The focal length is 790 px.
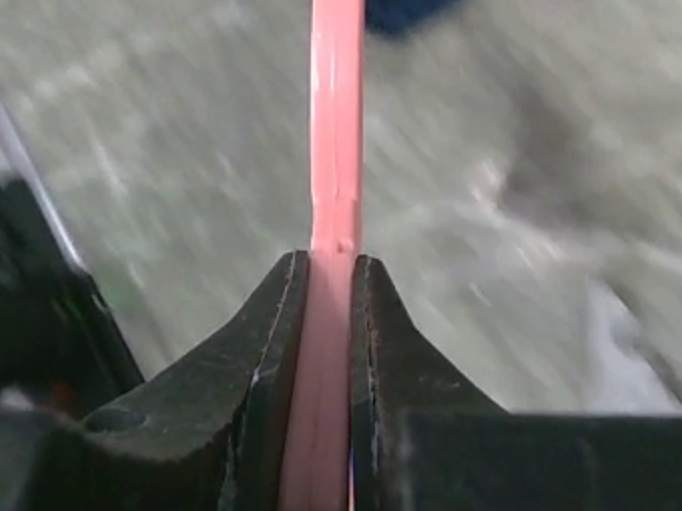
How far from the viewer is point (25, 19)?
1.622 feet

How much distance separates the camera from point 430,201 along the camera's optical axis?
0.361 meters

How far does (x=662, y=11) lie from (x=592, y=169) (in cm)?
6.8

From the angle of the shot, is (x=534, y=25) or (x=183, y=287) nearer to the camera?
(x=534, y=25)

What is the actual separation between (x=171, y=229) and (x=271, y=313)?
35.0 centimetres

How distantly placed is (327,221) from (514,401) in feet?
0.752

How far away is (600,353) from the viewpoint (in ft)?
1.079

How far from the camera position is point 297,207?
39.9cm

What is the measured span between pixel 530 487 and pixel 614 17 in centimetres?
31.3

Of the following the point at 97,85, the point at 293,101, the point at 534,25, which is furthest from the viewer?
the point at 97,85

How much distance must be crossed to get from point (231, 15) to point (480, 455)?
1.325ft

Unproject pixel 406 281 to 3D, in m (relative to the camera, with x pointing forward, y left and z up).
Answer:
(0.372, -0.030, -0.012)

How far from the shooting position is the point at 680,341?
0.312 m

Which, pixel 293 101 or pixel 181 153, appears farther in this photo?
pixel 181 153

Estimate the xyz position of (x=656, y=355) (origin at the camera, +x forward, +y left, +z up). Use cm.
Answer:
(31.7, -12.6, -4.0)

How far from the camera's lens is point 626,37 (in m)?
0.307

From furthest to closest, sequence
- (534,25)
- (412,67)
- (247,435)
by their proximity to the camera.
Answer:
(412,67) → (534,25) → (247,435)

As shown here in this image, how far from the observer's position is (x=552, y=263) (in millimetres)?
335

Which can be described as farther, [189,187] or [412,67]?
[189,187]

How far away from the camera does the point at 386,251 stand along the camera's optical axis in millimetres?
376

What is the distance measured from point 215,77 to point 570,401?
241 millimetres

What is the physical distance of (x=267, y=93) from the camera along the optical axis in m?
0.402

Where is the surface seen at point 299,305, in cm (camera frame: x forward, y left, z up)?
(11.3, 0.6, -0.7)
